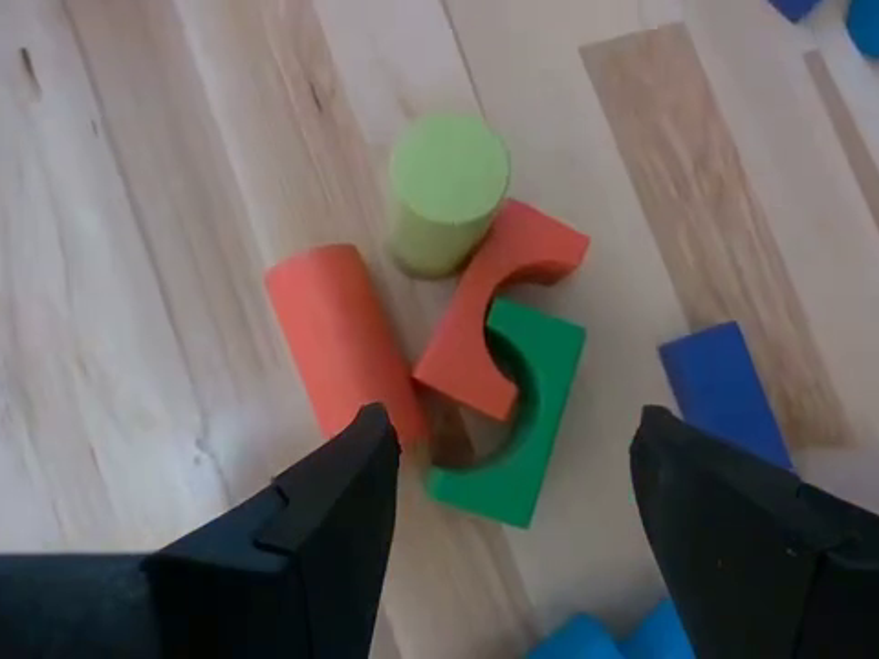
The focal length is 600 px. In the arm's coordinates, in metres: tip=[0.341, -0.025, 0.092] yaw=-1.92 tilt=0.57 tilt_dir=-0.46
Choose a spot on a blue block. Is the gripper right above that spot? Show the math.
Blue block: at (718, 392)
Where the gripper would land: (471, 451)
Gap right in the picture ≈ 0.080 m
Gap up in the picture ≈ 0.018 m
Picture right, in the arm's axes = (cos(yaw), sin(yaw)) = (cos(-1.92), sin(-1.92)) = (-0.342, -0.940)
Picture up, in the arm's axes = (-sin(yaw), cos(yaw)) = (0.940, -0.342)
Move = gap right × picture right + gap up × picture up = 0.080 × (-0.342, -0.940) + 0.018 × (0.940, -0.342) = (-0.010, -0.081) m
Goal = tip + move = (0.341, -0.025) + (-0.010, -0.081) = (0.331, -0.106) m
Length of the move = √((-0.010)² + (-0.081)²) = 0.082 m
Lined up (within 0.02 m)? 0.082 ≥ 0.02, so no
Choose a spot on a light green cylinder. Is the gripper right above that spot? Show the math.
Light green cylinder: at (449, 156)
Where the gripper would land: (471, 451)
Gap right in the picture ≈ -0.011 m
Gap up in the picture ≈ 0.068 m
Picture right, in the arm's axes = (cos(yaw), sin(yaw)) = (cos(-1.92), sin(-1.92)) = (-0.342, -0.940)
Picture up, in the arm's axes = (-sin(yaw), cos(yaw)) = (0.940, -0.342)
Move = gap right × picture right + gap up × picture up = -0.011 × (-0.342, -0.940) + 0.068 × (0.940, -0.342) = (0.068, -0.013) m
Goal = tip + move = (0.341, -0.025) + (0.068, -0.013) = (0.409, -0.038) m
Length of the move = √(0.068² + (-0.013)²) = 0.069 m
Lined up (within 0.02 m)? 0.069 ≥ 0.02, so no
